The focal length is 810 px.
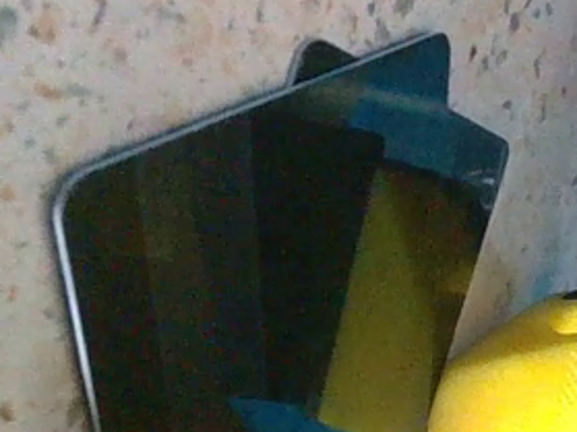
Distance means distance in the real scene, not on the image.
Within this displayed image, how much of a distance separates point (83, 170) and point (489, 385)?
0.08 meters

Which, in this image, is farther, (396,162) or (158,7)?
(396,162)

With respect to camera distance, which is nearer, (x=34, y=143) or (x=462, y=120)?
(x=34, y=143)

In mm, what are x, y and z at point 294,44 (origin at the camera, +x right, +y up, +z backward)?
(1, 16, -74)

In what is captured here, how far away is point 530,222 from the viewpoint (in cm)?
13.4

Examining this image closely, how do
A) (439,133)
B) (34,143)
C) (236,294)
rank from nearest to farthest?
(34,143), (236,294), (439,133)

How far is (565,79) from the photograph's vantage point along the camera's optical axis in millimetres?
130

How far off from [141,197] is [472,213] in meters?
0.06

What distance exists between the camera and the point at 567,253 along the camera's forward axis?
15.6 cm

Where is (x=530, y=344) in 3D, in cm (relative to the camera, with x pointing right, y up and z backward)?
(3.8, -2.0, -12.2)

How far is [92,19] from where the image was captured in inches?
2.23

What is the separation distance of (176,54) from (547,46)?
0.07m

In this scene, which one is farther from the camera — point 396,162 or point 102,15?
point 396,162

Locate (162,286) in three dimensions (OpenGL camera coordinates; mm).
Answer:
(-10, -6, -68)

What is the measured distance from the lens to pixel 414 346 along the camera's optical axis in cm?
11.1

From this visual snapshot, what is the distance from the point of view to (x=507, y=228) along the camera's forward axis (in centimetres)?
12.7

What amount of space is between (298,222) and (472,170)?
39 mm

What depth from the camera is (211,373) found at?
76 mm

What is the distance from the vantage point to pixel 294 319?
0.09 metres

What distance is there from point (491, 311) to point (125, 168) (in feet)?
0.28

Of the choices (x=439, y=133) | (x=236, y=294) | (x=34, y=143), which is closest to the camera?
(x=34, y=143)

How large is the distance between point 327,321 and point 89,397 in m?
0.03

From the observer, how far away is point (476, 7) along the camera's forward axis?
0.327 feet
